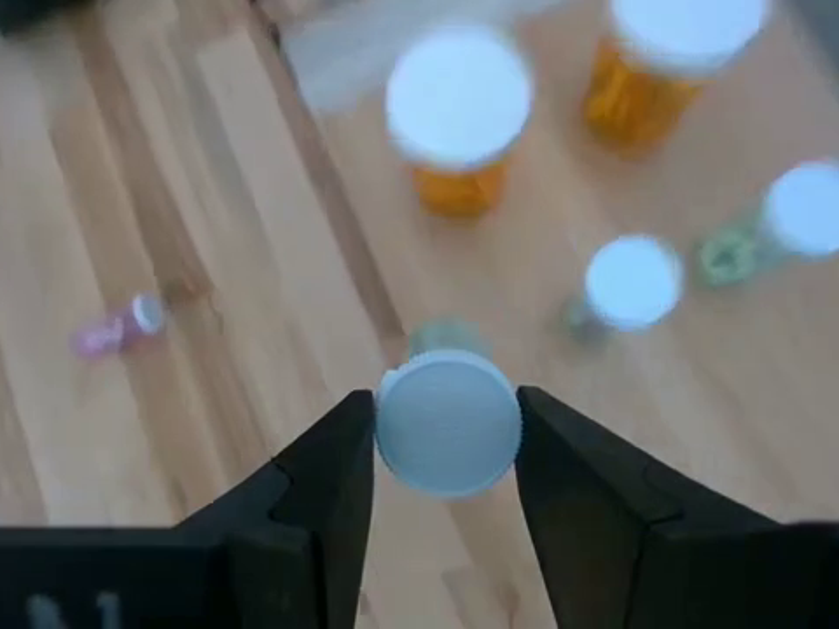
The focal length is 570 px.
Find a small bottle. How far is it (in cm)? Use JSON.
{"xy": [810, 221], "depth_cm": 15.7}
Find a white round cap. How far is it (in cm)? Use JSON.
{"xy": [448, 409], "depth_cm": 9.9}
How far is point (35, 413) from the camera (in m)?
0.406
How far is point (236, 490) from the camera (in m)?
0.067
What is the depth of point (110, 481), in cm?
39.1
